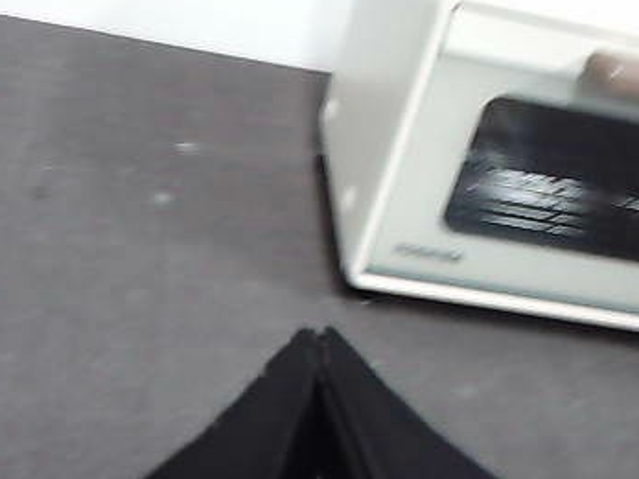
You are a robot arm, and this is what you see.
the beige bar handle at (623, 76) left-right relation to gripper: right
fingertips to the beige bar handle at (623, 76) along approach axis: 28 cm
